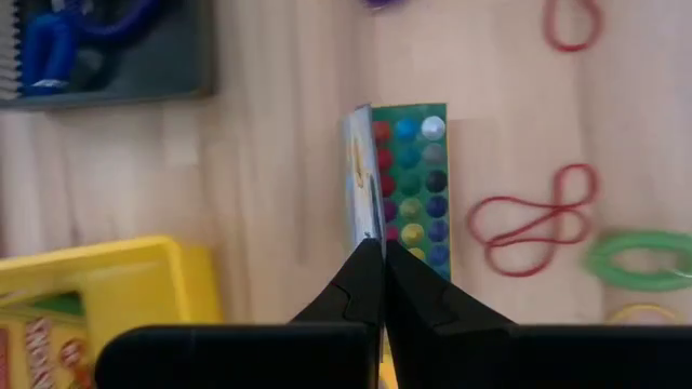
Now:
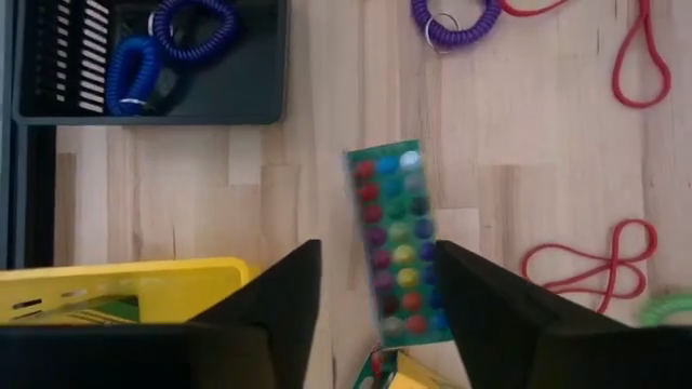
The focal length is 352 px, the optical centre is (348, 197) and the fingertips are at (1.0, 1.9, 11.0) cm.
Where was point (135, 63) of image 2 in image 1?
[47, 43]
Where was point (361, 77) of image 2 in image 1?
[293, 42]
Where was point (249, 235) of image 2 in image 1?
[192, 219]
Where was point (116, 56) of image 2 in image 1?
[25, 37]
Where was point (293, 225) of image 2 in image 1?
[236, 205]
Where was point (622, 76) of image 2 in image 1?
[556, 19]
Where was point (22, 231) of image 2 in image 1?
out of view
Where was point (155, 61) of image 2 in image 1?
[68, 38]
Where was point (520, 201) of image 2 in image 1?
[463, 156]
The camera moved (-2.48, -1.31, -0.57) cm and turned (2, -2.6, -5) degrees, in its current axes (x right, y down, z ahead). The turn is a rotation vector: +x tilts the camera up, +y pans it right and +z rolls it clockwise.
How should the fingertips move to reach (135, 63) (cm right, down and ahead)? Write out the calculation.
Same point in image 1: (47, 43)
Lens distortion: small
Without the rotation = (47, 43) rotated by (-2, 2.6, 5) degrees = (91, 39)
Shift in x = 91 − 135 = -44 px
Pixels from centre = 91 − 348 = -257 px
Depth = (focal length × move right − pixels from centre × move ahead) / shift = (352 × (-2.48) − (-257) × (-0.57)) / (-44) = (-872.96 − 146.49) / (-44) = -1019.45 / (-44) = 23.2 cm
Right of the camera ≈ -14.3 cm
Down from the camera ≈ -9.0 cm
From the fingertips = (right, down, depth) − fingertips = (-14.3, -9.0, 23.2) − (1.0, 1.9, 11.0) = (-15.3, -10.9, 12.2) cm
Would the fingertips close on that exact spot? no
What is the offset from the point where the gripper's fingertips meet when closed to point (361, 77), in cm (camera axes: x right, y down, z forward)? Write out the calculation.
Same point in image 1: (293, 42)
Lens distortion: small
Without the rotation = (293, 42) rotated by (-2, 2.6, 5) degrees = (323, 54)
Shift in x = 323 − 361 = -38 px
Pixels from centre = 323 − 348 = -25 px
Depth = (focal length × move right − pixels from centre × move ahead) / shift = (352 × (-2.48) − (-25) × (-0.57)) / (-38) = (-872.96 − 14.25) / (-38) = -887.21 / (-38) = 23.3 cm
Right of the camera = (x − centre x) × depth / focal length = (361 − 348) × 23.3 / 352 = 0.9 cm
Down from the camera = (y − centre y) × depth / focal length = (77 − 197) × 23.3 / 352 = -7.9 cm
From the fingertips = (right, down, depth) − fingertips = (0.9, -7.9, 23.3) − (1.0, 1.9, 11.0) = (-0.1, -9.8, 12.3) cm
Would the fingertips close on that exact spot? no
